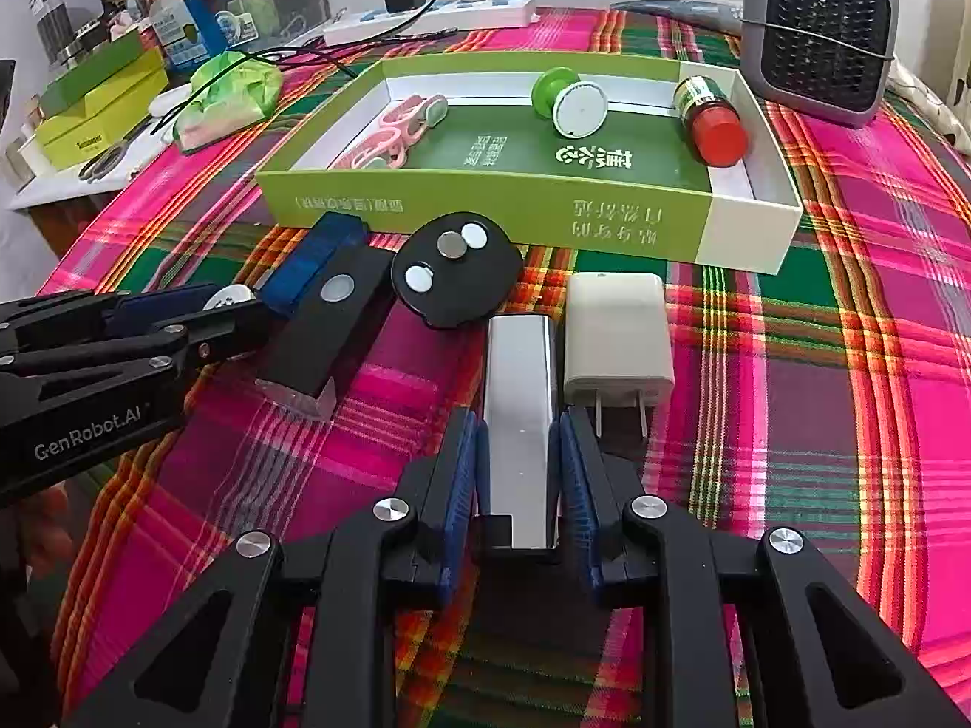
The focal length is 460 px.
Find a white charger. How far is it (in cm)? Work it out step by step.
Pixel: (616, 313)
Opposite edges: (565, 355), (671, 355)
Apparent span = 671 - 565 = 106 px
True span ≈ 3.1 cm
Distance = focal length · true span / apparent span = 460 · 3.1 / 106 = 13.5 cm
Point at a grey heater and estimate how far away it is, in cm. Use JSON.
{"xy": [821, 9], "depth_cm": 19.9}
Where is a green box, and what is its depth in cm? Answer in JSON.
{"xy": [682, 210], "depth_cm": 15.4}
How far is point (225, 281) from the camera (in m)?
0.20
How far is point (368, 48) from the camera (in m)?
0.43
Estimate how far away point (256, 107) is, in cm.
31.0
